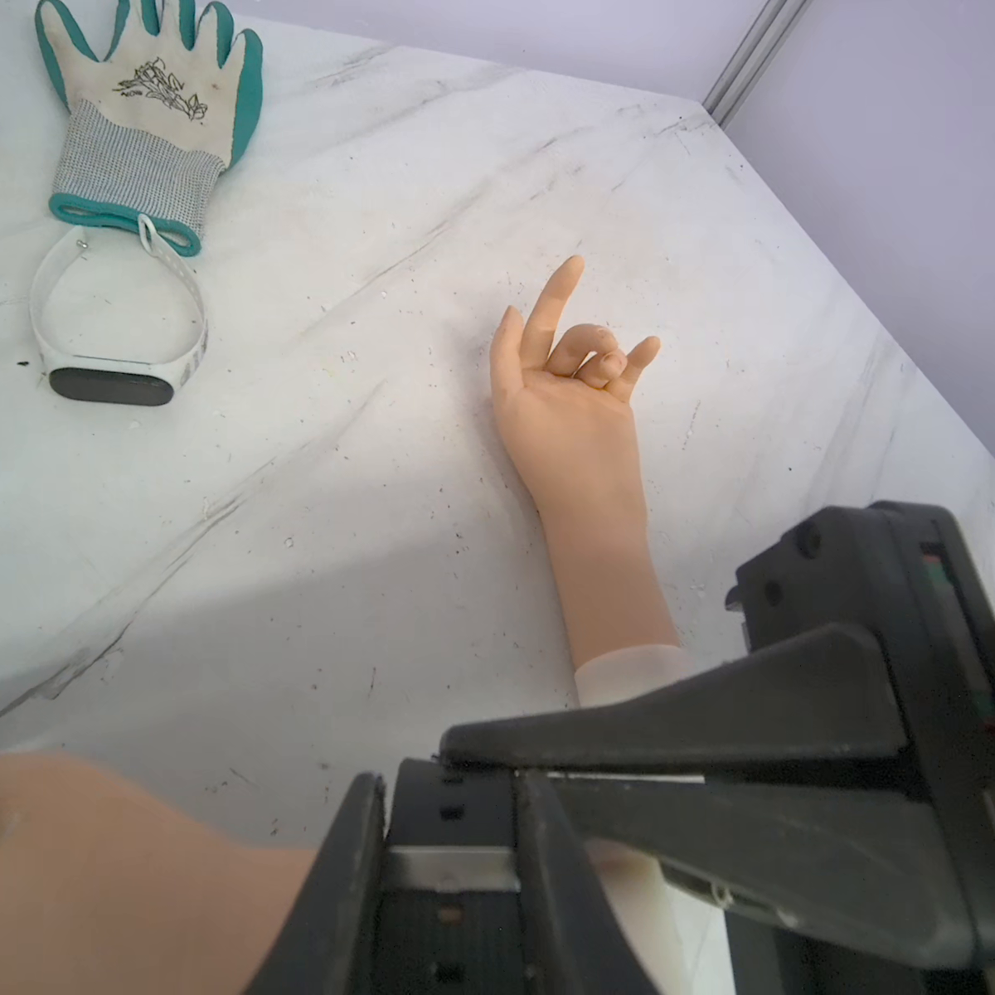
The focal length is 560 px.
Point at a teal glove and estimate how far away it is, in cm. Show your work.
Pixel: (166, 105)
Opposite edges: (69, 128), (254, 128)
Span in pixels = 254 - 69 = 185 px
Actual span ≈ 10.6 cm
Distance from the camera = focal length · actual span / span in pixels = 560 · 10.6 / 185 = 32.1 cm
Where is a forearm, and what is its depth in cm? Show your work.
Pixel: (609, 589)
Opposite edges: (593, 521), (624, 647)
Span in pixels = √((624 - 593)² + (647 - 521)²) = 130 px
Actual span ≈ 5.5 cm
Distance from the camera = focal length · actual span / span in pixels = 560 · 5.5 / 130 = 23.7 cm
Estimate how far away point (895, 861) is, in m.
0.086
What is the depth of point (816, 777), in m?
0.101
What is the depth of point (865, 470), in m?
0.433
